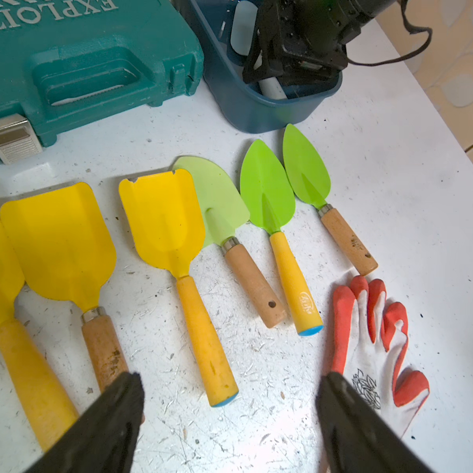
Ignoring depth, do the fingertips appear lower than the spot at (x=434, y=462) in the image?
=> no
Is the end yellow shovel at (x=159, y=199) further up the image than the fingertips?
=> yes
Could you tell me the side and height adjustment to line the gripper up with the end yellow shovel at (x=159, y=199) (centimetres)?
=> 7.0 to the left, 0.1 up
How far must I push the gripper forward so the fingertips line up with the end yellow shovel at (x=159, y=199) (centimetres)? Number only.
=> 18.3
